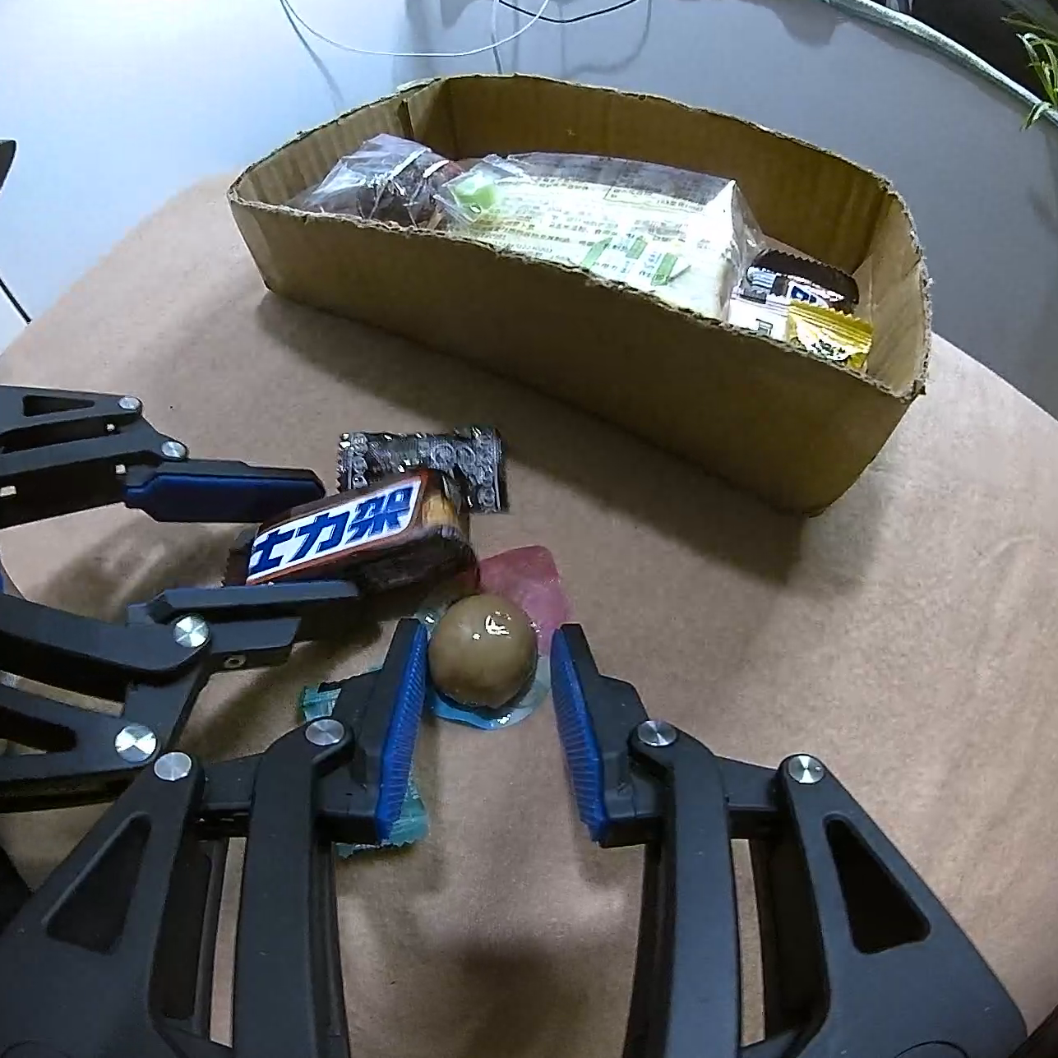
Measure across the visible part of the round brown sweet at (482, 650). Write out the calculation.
Actual size: about 2.7 cm
Endpoints: (478, 705), (487, 594)
Size in the image = sqrt((487 - 478)^2 + (705 - 594)^2) = 111 px
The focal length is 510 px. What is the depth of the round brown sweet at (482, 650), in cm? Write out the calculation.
Depth = focal length * actual size / size in the image = 510 * 2.7 / 111 = 12.4 cm
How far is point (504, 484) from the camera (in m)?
0.152
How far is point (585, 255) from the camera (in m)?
0.148
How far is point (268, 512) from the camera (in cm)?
14.1
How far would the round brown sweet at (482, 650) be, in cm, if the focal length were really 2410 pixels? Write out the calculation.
Depth = focal length * actual size / size in the image = 2410 * 2.7 / 111 = 58.6 cm
